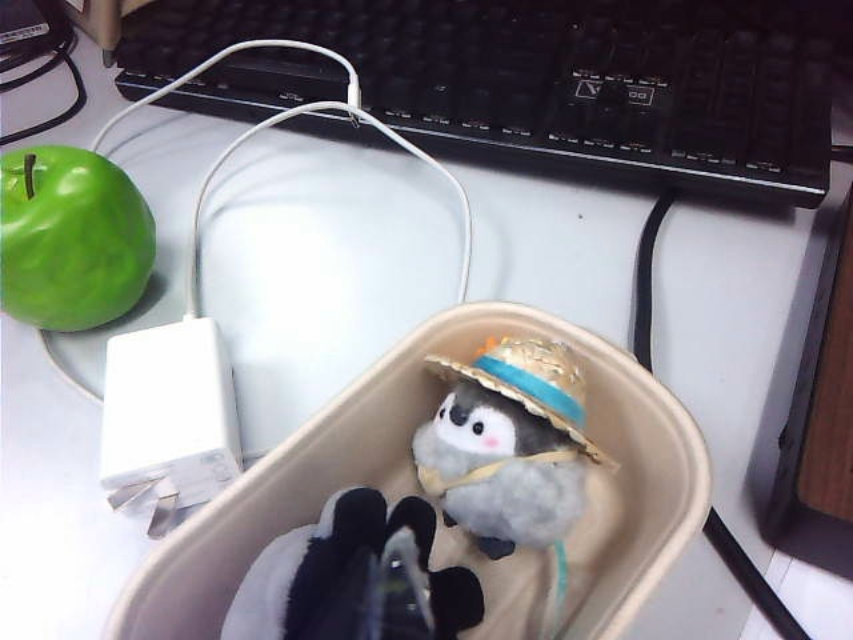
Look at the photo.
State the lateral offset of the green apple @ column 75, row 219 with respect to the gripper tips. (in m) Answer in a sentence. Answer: The left-right offset of the green apple @ column 75, row 219 with respect to the end effector is 0.14 m to the left.
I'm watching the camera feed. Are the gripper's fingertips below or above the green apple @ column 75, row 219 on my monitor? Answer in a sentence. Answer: In the shot, the gripper's fingertips are below the green apple @ column 75, row 219.
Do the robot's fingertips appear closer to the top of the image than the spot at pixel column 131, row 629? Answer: Yes.
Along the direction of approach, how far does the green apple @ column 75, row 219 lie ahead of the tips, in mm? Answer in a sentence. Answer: Counting only the direction the gripper points, the green apple @ column 75, row 219 is ahead of the jaw tips by 166 mm.
